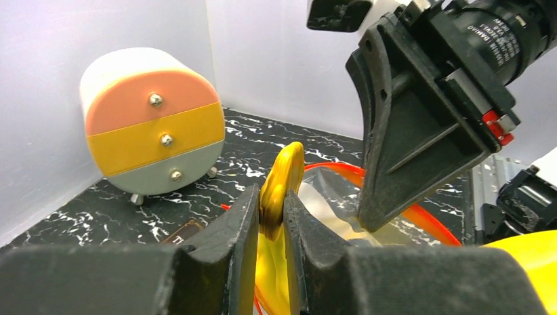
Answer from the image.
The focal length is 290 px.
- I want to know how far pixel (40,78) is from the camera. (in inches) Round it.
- Looks like 20 inches.
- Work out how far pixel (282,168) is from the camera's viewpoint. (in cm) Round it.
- It's 14 centimetres away.
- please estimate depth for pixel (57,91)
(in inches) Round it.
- It's about 21 inches away.
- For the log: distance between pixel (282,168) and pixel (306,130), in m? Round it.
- Roughly 0.66 metres in a straight line.
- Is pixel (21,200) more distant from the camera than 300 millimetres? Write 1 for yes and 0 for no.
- 1
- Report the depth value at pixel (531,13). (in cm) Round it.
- The depth is 17 centimetres.
